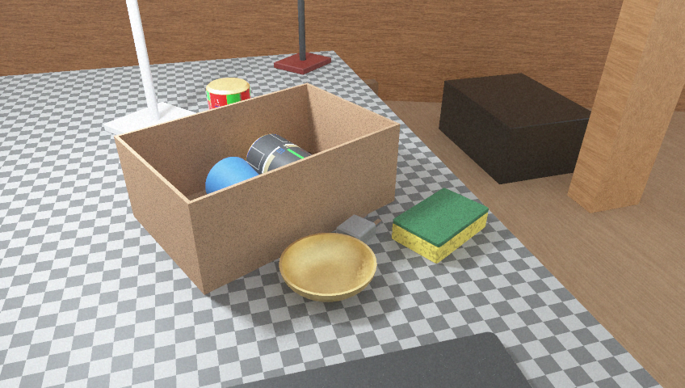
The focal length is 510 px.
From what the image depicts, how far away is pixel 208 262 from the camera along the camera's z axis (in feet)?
1.794

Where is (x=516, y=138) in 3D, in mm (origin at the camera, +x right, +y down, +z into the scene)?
(824, -262, 2405)

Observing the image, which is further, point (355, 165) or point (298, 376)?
point (355, 165)

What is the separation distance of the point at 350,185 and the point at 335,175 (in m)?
0.036

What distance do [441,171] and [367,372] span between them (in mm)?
416

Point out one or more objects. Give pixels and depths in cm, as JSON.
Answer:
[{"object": "charger", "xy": [359, 227], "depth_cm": 63.9}, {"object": "bowl", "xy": [327, 267], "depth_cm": 59.8}, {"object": "sponge", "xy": [439, 224], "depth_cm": 62.7}]

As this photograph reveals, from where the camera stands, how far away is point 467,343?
49.3 centimetres

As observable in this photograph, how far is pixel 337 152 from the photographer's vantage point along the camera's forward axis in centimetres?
60.9

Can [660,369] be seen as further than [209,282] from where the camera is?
Yes

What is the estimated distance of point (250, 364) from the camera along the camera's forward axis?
0.483 m

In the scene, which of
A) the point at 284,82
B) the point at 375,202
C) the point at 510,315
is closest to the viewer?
the point at 510,315

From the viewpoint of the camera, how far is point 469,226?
25.08 inches

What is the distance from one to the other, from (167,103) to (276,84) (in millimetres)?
249

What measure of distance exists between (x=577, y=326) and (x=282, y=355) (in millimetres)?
306

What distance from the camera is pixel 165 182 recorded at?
53.3 cm

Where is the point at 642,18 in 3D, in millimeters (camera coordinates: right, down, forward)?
(1124, -658, 1903)

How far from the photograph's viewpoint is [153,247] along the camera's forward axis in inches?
24.89

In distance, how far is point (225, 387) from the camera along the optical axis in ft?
1.471
